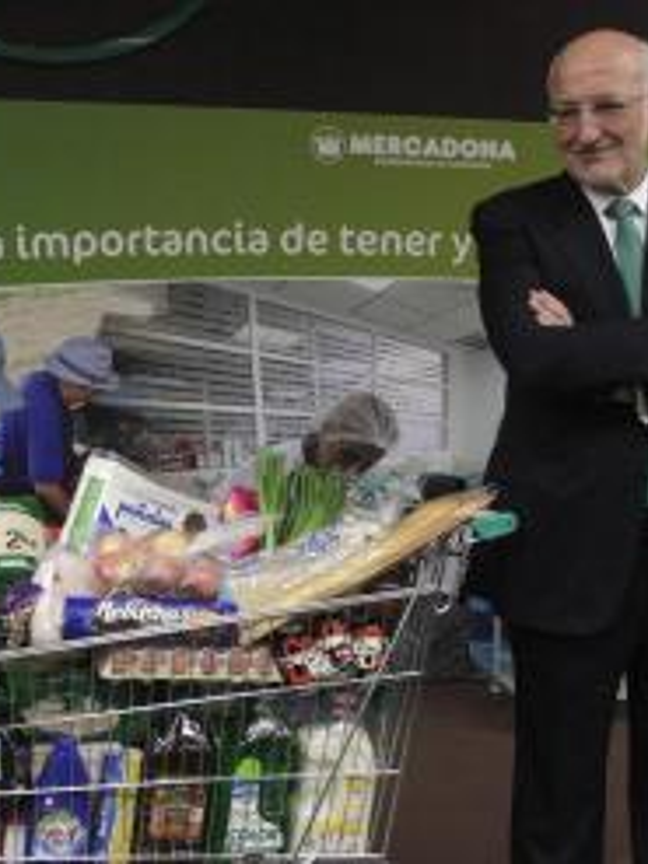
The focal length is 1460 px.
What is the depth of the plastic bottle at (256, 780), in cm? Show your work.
Edges: (268, 704), (238, 856)
Actual size: about 21.4 cm
Size in pixels = sqrt((268 - 238)^2 + (856 - 704)^2) = 155 px
Distance from the camera = focal length * actual size / size in pixels = 1460 * 21.4 / 155 = 201.6 cm
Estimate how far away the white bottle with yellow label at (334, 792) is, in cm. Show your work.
Edges: (340, 720), (331, 857)
Actual size: about 19.2 cm
Size in pixels = sqrt((340 - 331)^2 + (857 - 720)^2) = 137 px
Distance from the camera = focal length * actual size / size in pixels = 1460 * 19.2 / 137 = 204.6 cm
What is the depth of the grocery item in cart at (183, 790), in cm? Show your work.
Edges: (183, 711), (175, 850)
Actual size: about 19.0 cm
Size in pixels = sqrt((183 - 175)^2 + (850 - 711)^2) = 139 px
Distance from the camera = focal length * actual size / size in pixels = 1460 * 19.0 / 139 = 199.6 cm
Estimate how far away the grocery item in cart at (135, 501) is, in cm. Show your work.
Edges: (68, 508), (212, 508)
Actual size: about 20.4 cm
Size in pixels = 212 - 68 = 144 px
Distance from the camera = focal length * actual size / size in pixels = 1460 * 20.4 / 144 = 206.8 cm
